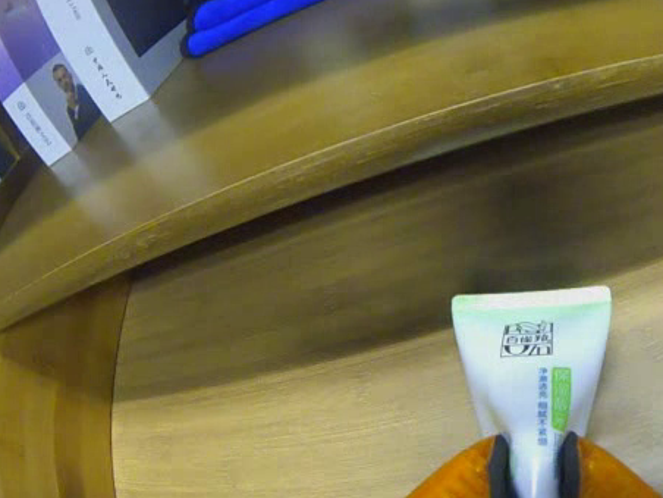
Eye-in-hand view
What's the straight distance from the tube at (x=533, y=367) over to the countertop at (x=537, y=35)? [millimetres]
122
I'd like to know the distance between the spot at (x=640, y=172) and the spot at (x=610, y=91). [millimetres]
119
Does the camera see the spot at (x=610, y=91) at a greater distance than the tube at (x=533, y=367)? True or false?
False
